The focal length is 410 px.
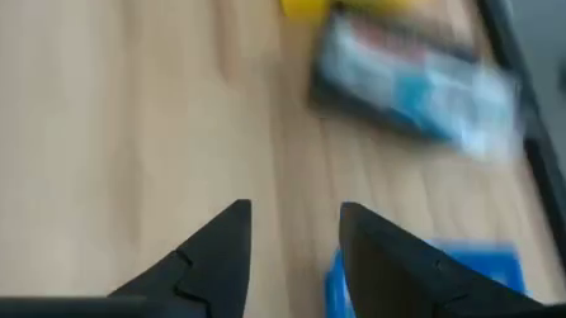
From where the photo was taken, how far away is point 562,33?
1884 millimetres

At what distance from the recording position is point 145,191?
0.304m

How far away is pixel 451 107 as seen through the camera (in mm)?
337

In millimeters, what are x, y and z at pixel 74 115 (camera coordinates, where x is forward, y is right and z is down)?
(304, -158, -33)

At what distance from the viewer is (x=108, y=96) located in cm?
31.6

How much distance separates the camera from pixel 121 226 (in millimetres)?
293

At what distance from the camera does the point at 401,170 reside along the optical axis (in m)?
0.377

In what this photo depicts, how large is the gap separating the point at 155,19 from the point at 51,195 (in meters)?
0.168

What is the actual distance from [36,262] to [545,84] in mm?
2037

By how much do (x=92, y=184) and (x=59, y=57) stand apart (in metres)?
0.107

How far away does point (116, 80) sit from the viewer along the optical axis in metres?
0.321

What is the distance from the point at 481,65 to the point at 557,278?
0.213 metres

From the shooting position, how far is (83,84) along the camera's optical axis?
0.313 meters

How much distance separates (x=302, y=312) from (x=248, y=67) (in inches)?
8.13

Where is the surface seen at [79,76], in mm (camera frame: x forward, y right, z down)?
(313, -160, -65)

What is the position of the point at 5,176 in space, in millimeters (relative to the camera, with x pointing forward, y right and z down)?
(278, -194, 12)

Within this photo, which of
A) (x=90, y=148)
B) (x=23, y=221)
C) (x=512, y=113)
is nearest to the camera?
(x=23, y=221)

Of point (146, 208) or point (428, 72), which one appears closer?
point (146, 208)

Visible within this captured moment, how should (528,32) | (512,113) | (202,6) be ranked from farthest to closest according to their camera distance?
(528,32)
(202,6)
(512,113)

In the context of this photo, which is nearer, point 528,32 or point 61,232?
point 61,232

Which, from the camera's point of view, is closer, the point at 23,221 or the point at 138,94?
the point at 23,221

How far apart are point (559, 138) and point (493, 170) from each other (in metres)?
1.616

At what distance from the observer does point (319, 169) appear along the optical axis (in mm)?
353
